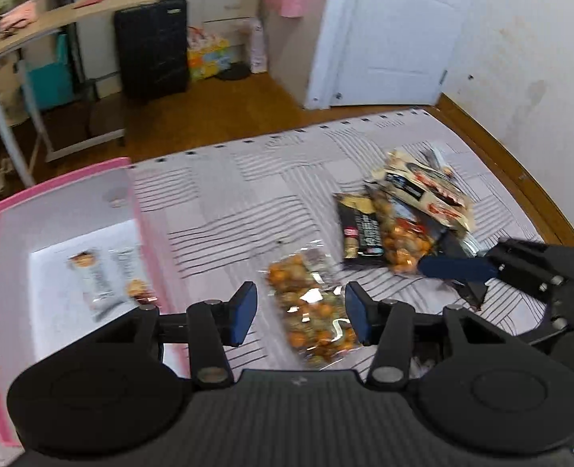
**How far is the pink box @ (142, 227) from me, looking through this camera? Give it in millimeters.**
280 mm

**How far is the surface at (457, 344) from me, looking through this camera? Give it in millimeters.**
66 mm

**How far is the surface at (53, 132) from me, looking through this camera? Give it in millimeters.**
1019 mm

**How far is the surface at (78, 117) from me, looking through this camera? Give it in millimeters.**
1053 mm

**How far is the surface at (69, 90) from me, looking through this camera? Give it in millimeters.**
1022 mm

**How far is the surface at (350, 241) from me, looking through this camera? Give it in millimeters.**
391 mm

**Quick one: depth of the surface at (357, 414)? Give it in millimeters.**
48 mm

